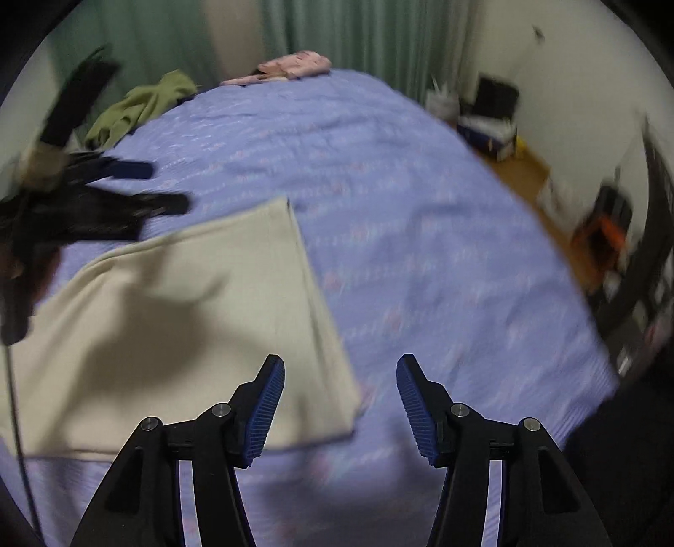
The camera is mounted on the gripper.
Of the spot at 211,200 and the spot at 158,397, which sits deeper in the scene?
The spot at 211,200
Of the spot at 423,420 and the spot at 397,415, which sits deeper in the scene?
The spot at 397,415
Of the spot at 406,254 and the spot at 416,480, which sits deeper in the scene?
The spot at 406,254
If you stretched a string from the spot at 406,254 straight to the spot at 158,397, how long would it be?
Around 265 mm
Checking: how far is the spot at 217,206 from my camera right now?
Around 276 mm
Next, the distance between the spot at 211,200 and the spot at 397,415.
Around 310 mm
